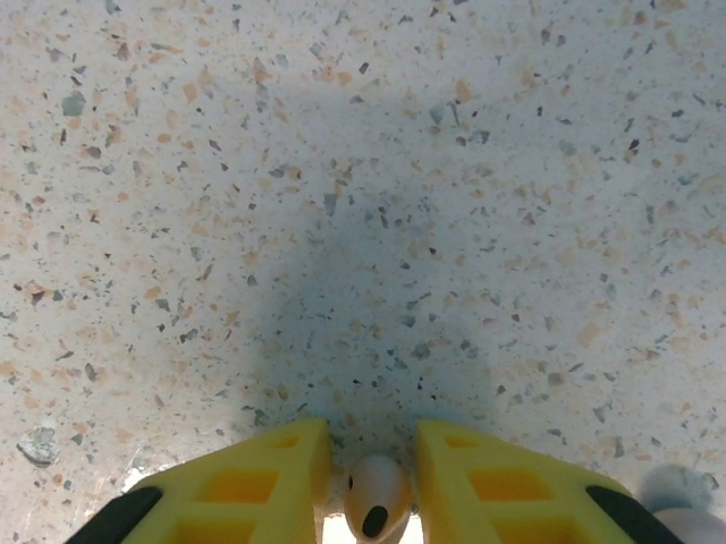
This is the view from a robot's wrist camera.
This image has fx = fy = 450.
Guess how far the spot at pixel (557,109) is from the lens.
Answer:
about 89 mm
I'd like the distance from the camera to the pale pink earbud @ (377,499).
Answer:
about 83 mm
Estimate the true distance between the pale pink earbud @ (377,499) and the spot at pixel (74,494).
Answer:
about 66 mm
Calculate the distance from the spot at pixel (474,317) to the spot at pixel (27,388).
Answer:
about 94 mm
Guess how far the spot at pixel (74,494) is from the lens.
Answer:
about 94 mm
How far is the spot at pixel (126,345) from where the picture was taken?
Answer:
about 91 mm
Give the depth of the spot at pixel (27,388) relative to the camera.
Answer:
about 92 mm
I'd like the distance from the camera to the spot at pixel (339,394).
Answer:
about 93 mm
